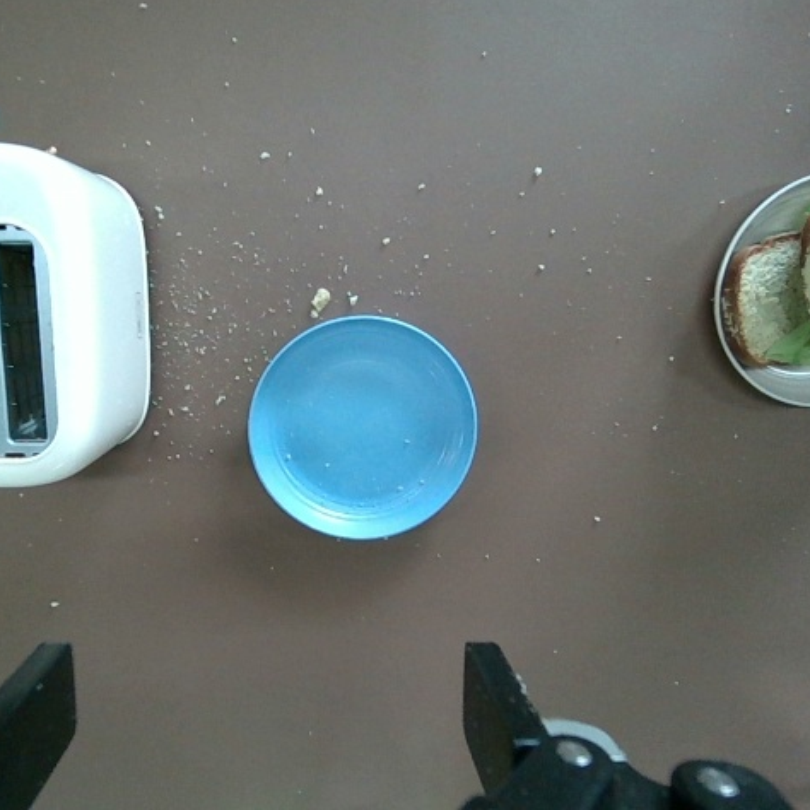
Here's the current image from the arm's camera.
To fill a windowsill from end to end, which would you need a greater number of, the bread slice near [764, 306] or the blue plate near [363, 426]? The bread slice.
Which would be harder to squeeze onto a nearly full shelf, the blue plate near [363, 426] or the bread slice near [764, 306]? The blue plate.
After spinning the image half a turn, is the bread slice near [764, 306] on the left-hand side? Yes.
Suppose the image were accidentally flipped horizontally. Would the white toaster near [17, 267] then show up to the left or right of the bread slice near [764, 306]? Right.
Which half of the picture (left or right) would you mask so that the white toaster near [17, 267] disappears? Left.
